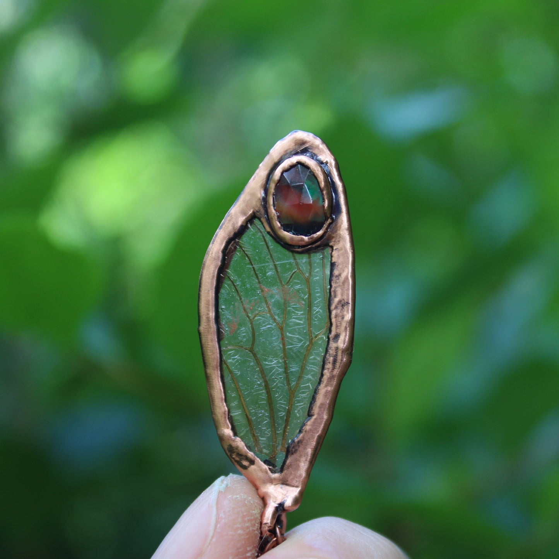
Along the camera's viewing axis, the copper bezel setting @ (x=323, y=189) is 139 millimetres out.
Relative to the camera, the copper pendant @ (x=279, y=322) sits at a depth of 143 millimetres.
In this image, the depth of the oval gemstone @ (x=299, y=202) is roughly 140 millimetres.
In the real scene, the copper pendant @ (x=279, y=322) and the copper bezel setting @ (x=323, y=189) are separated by 20 millimetres, point to point.
